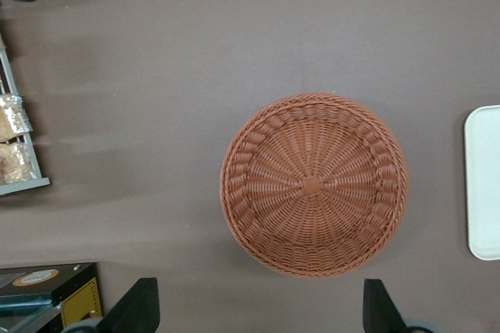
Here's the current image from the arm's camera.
| the basket at (312, 183) left or right of hand | right |
